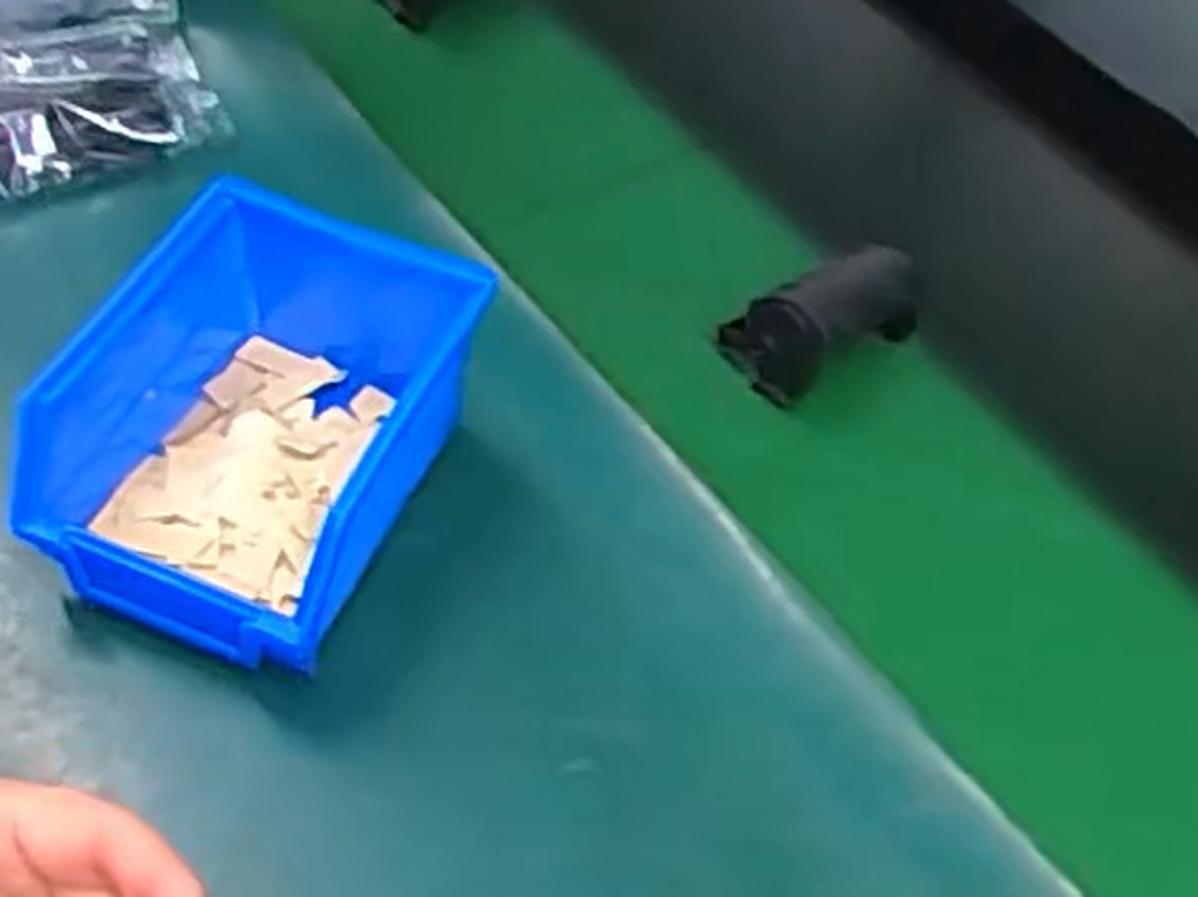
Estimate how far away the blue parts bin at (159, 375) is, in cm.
48.4
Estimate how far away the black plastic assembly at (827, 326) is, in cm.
56.7
